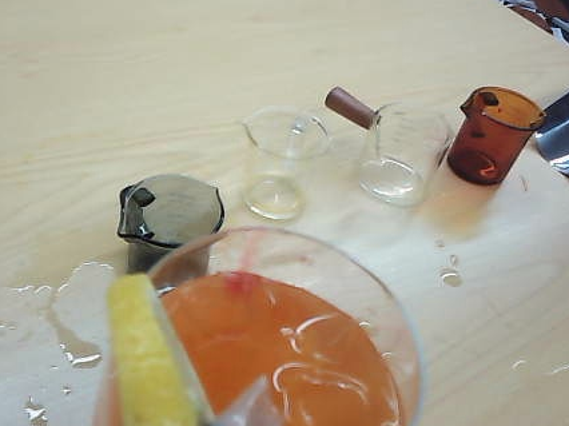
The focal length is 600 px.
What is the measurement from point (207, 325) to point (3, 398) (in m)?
0.223

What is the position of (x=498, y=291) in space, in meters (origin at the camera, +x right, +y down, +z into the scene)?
(0.147, 0.054, 0.432)

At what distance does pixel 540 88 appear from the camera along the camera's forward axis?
65.5cm

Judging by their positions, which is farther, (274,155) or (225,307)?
(274,155)

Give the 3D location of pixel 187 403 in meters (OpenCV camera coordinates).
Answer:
(-0.013, 0.027, 0.084)

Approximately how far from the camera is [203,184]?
1.183 feet

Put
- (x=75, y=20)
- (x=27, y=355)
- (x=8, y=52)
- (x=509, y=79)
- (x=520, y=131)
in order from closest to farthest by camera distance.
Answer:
(x=27, y=355) → (x=520, y=131) → (x=8, y=52) → (x=75, y=20) → (x=509, y=79)

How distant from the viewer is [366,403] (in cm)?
13.6

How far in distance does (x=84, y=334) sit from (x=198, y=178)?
15.7 cm

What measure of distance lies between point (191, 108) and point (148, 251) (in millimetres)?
211

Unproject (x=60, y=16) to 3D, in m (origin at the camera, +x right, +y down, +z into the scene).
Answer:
(-0.221, -0.195, 0.586)

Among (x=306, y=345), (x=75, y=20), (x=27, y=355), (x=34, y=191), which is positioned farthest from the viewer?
(x=75, y=20)

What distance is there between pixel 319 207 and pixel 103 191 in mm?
160

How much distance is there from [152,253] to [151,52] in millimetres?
295

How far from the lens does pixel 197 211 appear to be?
1.172 feet

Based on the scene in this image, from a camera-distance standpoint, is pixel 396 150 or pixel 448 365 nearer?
pixel 448 365

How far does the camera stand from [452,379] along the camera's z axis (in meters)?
0.372

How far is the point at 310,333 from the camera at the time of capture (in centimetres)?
14.6

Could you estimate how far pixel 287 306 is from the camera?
150 millimetres

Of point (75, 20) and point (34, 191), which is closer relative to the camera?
point (34, 191)

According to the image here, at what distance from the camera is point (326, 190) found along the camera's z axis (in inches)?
18.70

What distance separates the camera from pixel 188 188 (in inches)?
14.27

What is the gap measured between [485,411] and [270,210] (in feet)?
0.626
